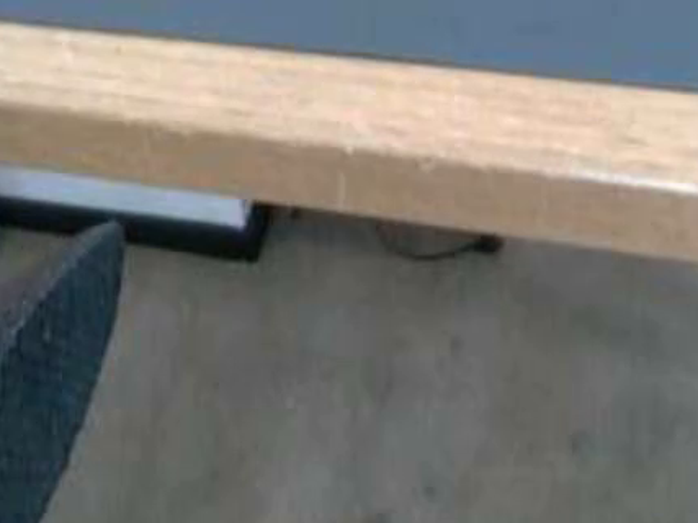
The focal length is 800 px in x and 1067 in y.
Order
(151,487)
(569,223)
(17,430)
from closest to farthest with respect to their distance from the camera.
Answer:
(17,430)
(569,223)
(151,487)

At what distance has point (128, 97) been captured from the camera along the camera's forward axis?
0.250 meters

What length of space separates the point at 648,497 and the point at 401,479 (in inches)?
11.87

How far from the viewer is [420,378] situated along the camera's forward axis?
108.5cm

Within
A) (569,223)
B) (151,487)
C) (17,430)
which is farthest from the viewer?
(151,487)

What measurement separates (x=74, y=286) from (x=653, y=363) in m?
1.077

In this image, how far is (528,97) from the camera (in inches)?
9.11

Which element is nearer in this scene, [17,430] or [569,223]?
[17,430]

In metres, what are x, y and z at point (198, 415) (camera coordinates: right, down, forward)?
(-0.197, 0.153, 1.073)

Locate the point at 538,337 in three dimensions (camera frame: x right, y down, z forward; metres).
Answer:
(0.268, 0.080, 1.112)

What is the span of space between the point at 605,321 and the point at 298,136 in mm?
969

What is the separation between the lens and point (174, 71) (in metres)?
0.256

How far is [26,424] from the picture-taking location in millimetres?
91

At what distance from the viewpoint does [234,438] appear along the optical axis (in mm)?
1049

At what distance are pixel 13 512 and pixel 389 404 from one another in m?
0.987

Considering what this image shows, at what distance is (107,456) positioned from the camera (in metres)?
1.045

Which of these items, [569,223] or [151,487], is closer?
[569,223]

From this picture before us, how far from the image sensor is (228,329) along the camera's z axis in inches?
45.39

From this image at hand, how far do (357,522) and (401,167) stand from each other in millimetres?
787

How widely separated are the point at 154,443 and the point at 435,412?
1.206ft

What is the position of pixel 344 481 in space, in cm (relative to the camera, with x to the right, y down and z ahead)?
(-0.4, 20.5, 100.5)

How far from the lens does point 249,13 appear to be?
10.68 inches

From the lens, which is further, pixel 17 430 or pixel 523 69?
pixel 523 69
